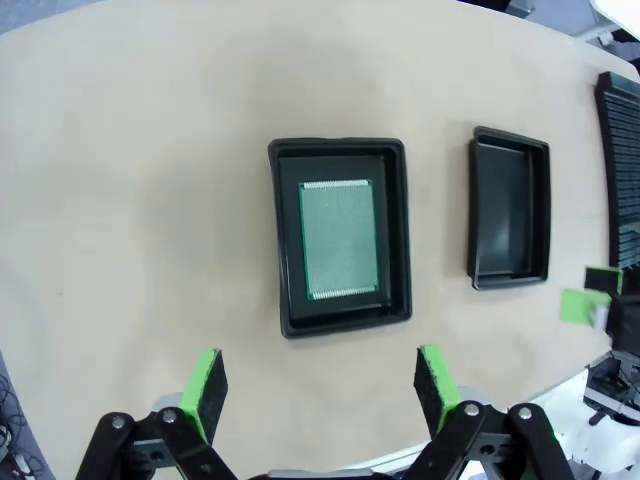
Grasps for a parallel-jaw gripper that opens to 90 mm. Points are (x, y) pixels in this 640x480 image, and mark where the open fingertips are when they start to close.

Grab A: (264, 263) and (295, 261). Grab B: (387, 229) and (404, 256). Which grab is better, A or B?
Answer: A

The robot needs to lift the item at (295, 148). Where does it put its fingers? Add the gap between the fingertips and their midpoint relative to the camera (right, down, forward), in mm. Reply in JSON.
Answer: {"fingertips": [[255, 262], [303, 261]], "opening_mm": 48, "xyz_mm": [-40, 17, 354]}

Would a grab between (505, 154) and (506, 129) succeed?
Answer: Yes

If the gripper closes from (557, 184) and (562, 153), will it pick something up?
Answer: No

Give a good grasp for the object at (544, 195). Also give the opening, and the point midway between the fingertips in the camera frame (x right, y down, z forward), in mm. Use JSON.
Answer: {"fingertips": [[506, 160], [510, 125]], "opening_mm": 50, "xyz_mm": [245, -133, 412]}

